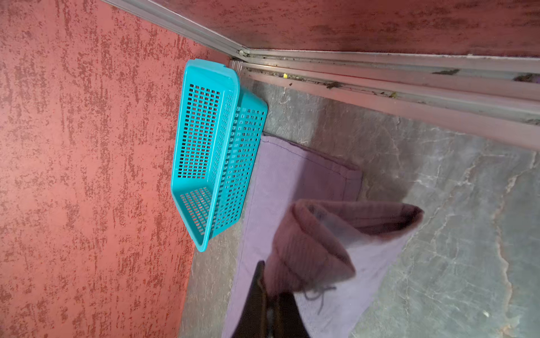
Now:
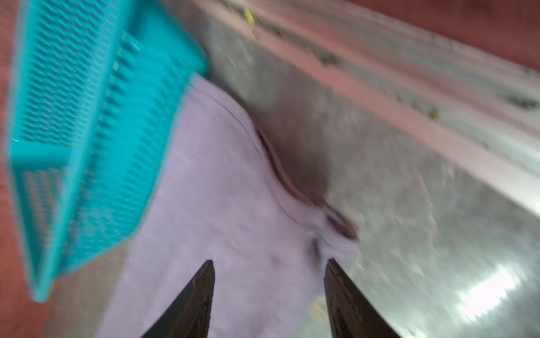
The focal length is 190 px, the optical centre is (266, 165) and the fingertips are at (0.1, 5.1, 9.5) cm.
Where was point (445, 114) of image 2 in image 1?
[400, 93]
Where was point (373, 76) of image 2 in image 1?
[357, 86]
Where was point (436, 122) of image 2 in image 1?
[395, 99]
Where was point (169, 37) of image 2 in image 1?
[250, 101]
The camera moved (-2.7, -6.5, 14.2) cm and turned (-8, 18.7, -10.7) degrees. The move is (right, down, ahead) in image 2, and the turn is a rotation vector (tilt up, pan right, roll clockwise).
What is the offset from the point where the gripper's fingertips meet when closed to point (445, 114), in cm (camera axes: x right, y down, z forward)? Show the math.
In image 1: (400, 93)
Lens distortion: small
Without the rotation = (400, 93) rotated by (8, -18.7, 10.7) degrees = (338, 94)
Disparity in x = 338 - 445 = -107 px
Pixels from centre = 338 - 266 = 72 px
Depth = (focal length * move right - pixels from centre * move ahead) / disparity = (190 * (-2.7) - 72 * 14.2) / (-107) = (-513 - 1022.4) / (-107) = -1535.4 / (-107) = 14.3 cm
Right of the camera ~ 13.5 cm
Down from the camera ~ -3.6 cm
Offset = (right, down, depth) - fingertips = (13.5, -3.6, 14.3) - (0.1, 5.1, 9.5) = (13.4, -8.7, 4.8) cm
Would closing now pinch that exact spot? no
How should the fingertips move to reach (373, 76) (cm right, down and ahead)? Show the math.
In image 1: (357, 86)
Lens distortion: small
Without the rotation = (357, 86) rotated by (8, -18.7, 10.7) degrees = (307, 76)
Disparity in x = 307 - 373 = -66 px
Pixels from centre = 307 - 266 = 41 px
Depth = (focal length * move right - pixels from centre * move ahead) / disparity = (190 * (-2.7) - 41 * 14.2) / (-66) = (-513 - 582.2) / (-66) = -1095.2 / (-66) = 16.6 cm
Right of the camera ~ 9.3 cm
Down from the camera ~ -7.3 cm
Offset = (right, down, depth) - fingertips = (9.3, -7.3, 16.6) - (0.1, 5.1, 9.5) = (9.2, -12.4, 7.1) cm
Would closing now pinch that exact spot? no
